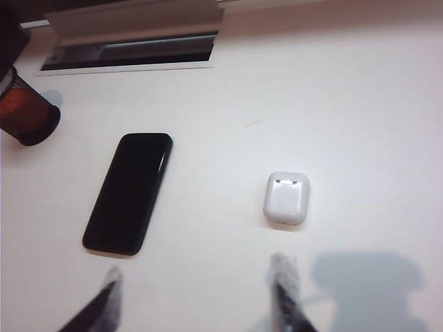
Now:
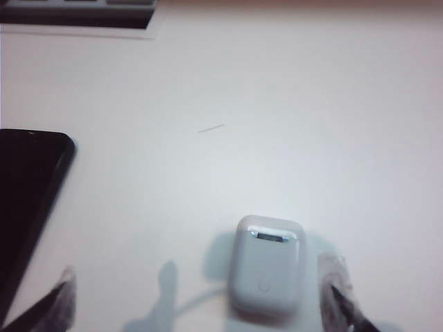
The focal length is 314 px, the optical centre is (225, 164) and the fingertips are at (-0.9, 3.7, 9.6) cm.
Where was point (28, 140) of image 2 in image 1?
[144, 139]
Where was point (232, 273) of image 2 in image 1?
[265, 202]
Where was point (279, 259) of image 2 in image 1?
[291, 192]
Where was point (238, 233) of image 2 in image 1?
[268, 182]
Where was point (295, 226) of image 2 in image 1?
[303, 176]
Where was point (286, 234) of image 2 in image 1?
[296, 180]
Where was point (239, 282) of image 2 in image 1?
[269, 205]
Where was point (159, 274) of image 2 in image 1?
[225, 206]
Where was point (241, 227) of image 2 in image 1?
[270, 179]
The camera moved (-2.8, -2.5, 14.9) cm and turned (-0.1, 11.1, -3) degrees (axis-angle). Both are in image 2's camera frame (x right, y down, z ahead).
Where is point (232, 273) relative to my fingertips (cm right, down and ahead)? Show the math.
Match in image 1: (265, 202)
Lens distortion: small
Without the rotation = (265, 202) rotated by (0.1, -11.1, 3) degrees = (202, 202)
Disparity in y = 202 - 273 = -71 px
Pixels from centre = 202 - 164 = 38 px
Depth = (focal length · move down - pixels from centre · move ahead) / disparity = (314 · (-2.5) - 38 · 14.9) / (-71) = (-785 - 566.2) / (-71) = -1351.2 / (-71) = 19.0 cm
Right of the camera = (x - centre x) · depth / focal length = (232 - 225) · 19.0 / 314 = 0.4 cm
Down from the camera = (y - centre y) · depth / focal length = (273 - 164) · 19.0 / 314 = 6.6 cm
Offset = (right, down, depth) - fingertips = (0.4, 6.6, 19.0) - (-0.9, 3.7, 9.6) = (1.3, 2.9, 9.4) cm
Between the fingers? no
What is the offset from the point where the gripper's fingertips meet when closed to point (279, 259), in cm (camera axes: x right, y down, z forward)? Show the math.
Match in image 1: (291, 192)
Lens distortion: small
Without the rotation = (291, 192) rotated by (0.1, -11.1, 3) degrees = (228, 193)
Disparity in y = 193 - 259 = -66 px
Pixels from centre = 193 - 164 = 29 px
Depth = (focal length · move down - pixels from centre · move ahead) / disparity = (314 · (-2.5) - 29 · 14.9) / (-66) = (-785 - 432.1) / (-66) = -1217.1 / (-66) = 18.4 cm
Right of the camera = (x - centre x) · depth / focal length = (279 - 225) · 18.4 / 314 = 3.2 cm
Down from the camera = (y - centre y) · depth / focal length = (259 - 164) · 18.4 / 314 = 5.6 cm
Offset = (right, down, depth) - fingertips = (3.2, 5.6, 18.4) - (-0.9, 3.7, 9.6) = (4.1, 1.9, 8.8) cm
Between the fingers? no
